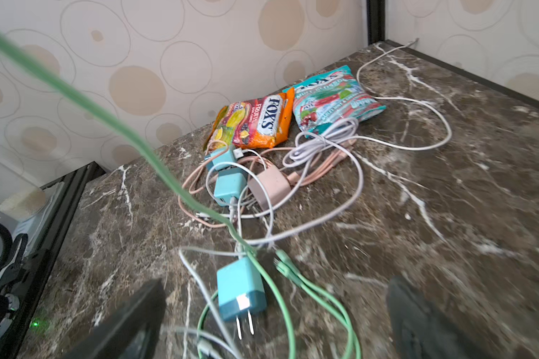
[INFO] tool tip to the teal charger along axis: 3.5 inches
[INFO] the teal charger horizontal offset from tool tip: left 1.3 inches
